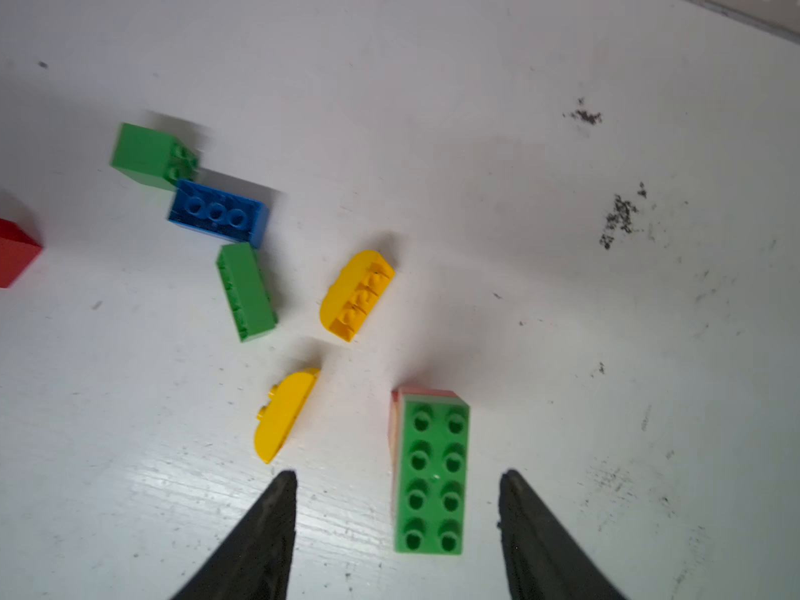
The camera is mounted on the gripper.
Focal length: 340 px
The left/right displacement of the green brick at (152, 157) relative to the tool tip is 18.0 cm left.
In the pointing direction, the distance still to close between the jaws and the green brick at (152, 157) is 19.5 cm.
